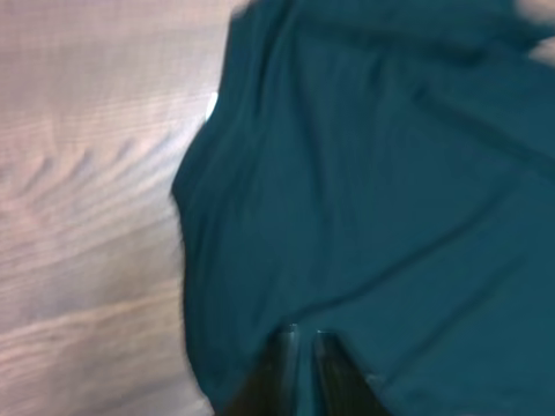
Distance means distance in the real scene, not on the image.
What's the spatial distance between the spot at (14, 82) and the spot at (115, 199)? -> That's roughly 11.6 centimetres.
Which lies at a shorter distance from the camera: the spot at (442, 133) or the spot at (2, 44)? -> The spot at (2, 44) is closer.
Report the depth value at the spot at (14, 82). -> Looks like 30.3 centimetres.
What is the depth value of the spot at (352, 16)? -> Roughly 35.0 centimetres.
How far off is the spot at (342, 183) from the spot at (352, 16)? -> Close to 16.1 centimetres.
